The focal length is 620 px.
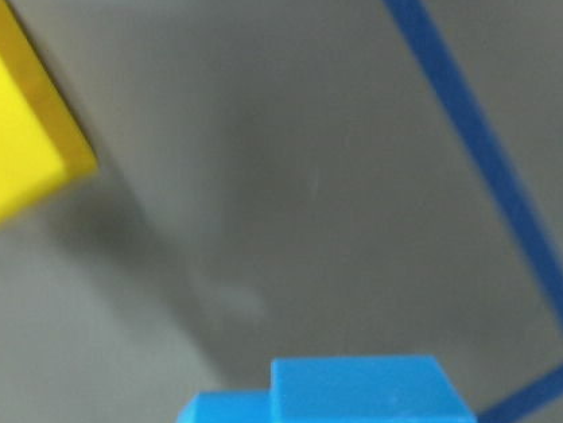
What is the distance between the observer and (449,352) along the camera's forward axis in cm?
21.6

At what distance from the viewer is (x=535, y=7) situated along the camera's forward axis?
0.664 ft

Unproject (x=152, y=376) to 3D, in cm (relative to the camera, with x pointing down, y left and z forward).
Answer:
(5.9, 4.6, 21.8)

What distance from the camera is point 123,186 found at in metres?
0.209

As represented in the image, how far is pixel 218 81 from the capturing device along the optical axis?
0.205 m

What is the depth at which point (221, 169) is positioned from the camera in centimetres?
20.9

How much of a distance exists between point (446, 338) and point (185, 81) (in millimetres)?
124

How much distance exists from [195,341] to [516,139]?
127 millimetres

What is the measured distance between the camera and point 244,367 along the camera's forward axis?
217 millimetres

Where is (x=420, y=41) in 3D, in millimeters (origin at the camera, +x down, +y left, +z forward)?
(-54, -44, 204)

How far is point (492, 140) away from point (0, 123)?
151mm

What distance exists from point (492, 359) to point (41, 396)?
6.33 inches

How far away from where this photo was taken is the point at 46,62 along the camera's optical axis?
0.672 feet

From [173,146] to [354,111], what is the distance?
0.199 ft

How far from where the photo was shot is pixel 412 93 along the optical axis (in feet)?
0.675

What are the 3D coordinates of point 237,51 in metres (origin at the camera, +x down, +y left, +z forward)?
(-0.051, 0.014, 0.204)

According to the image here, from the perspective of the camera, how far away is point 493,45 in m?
0.204

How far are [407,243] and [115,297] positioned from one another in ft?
0.335
